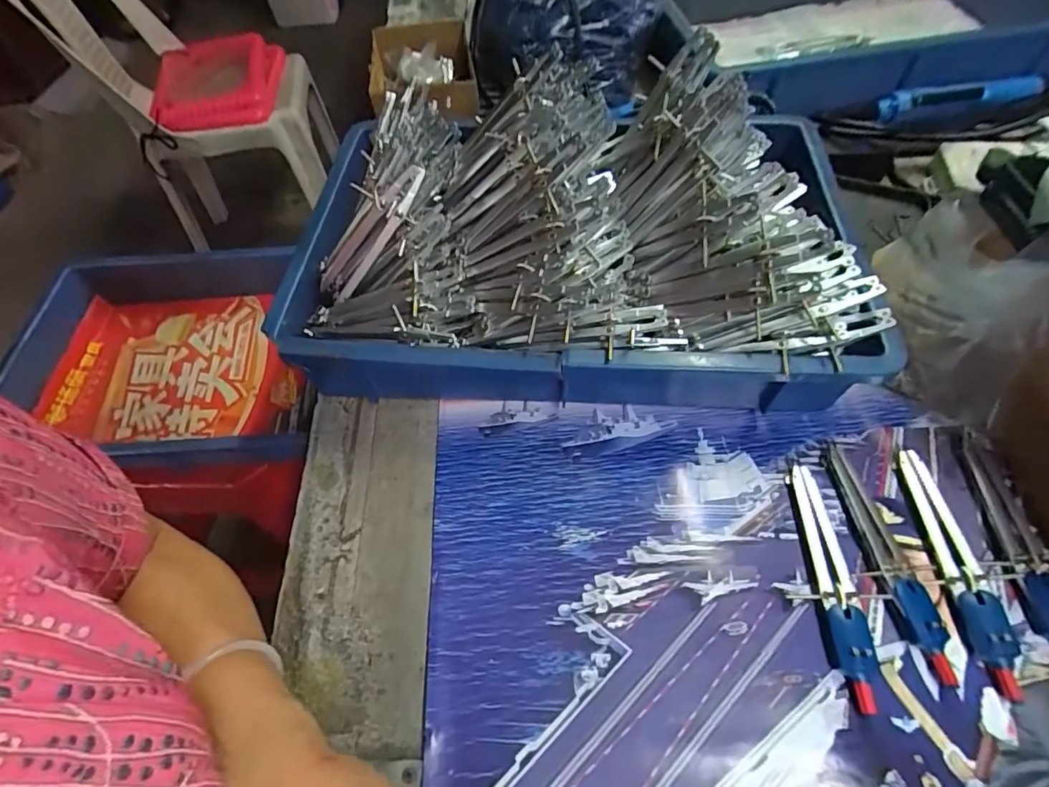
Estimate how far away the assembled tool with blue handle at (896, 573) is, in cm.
33.1
